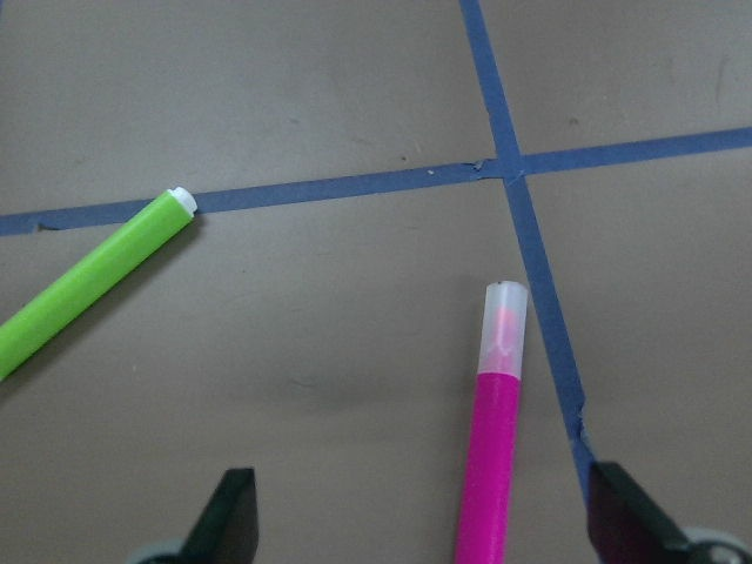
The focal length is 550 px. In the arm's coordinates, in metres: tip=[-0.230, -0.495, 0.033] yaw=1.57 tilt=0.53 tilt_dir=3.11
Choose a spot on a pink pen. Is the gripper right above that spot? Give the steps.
Pink pen: pixel (482, 535)
Where the gripper would land: (412, 486)
Offset right in the picture: about 0.021 m
Offset up in the picture: about -0.016 m
Picture right, in the arm's axes = (cos(yaw), sin(yaw)) = (cos(1.57), sin(1.57)) = (0.001, 1.000)
Picture up, in the arm's axes = (-sin(yaw), cos(yaw)) = (-1.000, 0.001)
Move = offset right * picture right + offset up * picture up = 0.021 * (0.001, 1.000) + (-0.016) * (-1.000, 0.001) = (0.016, 0.021) m
Target = tip + move = (-0.230, -0.495) + (0.016, 0.021) = (-0.214, -0.474) m
Length of the move = sqrt(0.016^2 + 0.021^2) = 0.026 m
Lined up (within 0.02 m)? 0.026 >= 0.02, so no
